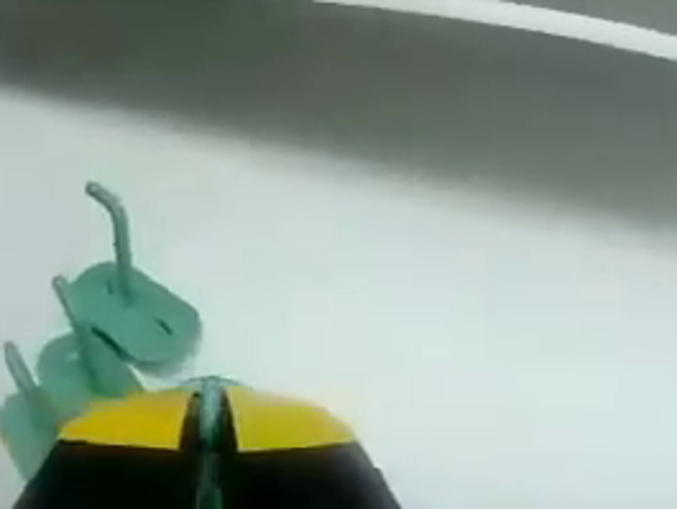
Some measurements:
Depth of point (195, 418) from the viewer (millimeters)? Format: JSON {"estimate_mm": 98}
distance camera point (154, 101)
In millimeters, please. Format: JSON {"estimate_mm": 204}
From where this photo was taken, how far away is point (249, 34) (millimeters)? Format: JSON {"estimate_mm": 217}
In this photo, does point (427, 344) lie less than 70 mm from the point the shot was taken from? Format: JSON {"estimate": false}
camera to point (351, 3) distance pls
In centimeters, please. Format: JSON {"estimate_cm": 21.9}
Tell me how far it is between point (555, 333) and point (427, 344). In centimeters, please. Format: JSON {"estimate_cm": 3.7}
